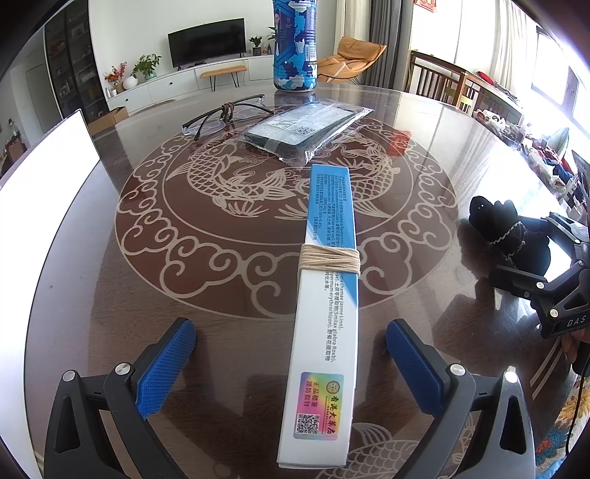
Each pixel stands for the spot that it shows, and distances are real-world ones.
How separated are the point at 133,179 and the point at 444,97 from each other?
2529 mm

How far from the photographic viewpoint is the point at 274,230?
0.509 feet

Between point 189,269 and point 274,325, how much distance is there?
0.07 metres

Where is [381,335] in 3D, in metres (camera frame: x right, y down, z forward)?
(0.051, 0.044, 0.113)

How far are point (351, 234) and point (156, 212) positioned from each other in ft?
0.53

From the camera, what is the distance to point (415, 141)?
0.26 meters

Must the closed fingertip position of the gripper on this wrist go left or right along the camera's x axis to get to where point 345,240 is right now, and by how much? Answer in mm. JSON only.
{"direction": "right", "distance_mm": 24}

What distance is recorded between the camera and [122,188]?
0.634 ft

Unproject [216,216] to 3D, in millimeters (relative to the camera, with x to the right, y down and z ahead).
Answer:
(-55, -30, 164)

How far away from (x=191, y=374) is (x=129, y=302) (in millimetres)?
66

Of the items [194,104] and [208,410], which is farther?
[194,104]

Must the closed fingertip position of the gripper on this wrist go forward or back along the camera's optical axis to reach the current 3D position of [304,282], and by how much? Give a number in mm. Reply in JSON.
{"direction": "back", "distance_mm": 48}

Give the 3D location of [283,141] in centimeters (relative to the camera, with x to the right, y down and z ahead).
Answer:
(-0.6, -11.3, 20.5)

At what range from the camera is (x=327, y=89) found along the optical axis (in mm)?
392

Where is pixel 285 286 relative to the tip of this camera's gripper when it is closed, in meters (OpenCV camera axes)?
(-0.002, -0.017, 0.000)

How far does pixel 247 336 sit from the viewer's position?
114 millimetres

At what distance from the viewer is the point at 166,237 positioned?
0.499 feet

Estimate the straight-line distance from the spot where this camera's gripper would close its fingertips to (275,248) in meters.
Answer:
0.04

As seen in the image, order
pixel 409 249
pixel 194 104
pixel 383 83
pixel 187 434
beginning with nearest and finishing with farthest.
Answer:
pixel 187 434 → pixel 409 249 → pixel 194 104 → pixel 383 83

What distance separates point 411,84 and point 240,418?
2.75 meters

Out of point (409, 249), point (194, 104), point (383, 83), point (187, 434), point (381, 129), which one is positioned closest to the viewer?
point (187, 434)

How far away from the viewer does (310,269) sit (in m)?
0.09

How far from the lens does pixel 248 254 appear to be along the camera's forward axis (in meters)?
0.14

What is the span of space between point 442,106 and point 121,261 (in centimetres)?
80.9

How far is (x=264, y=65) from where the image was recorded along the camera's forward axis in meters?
1.88

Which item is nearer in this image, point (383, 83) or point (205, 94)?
point (205, 94)
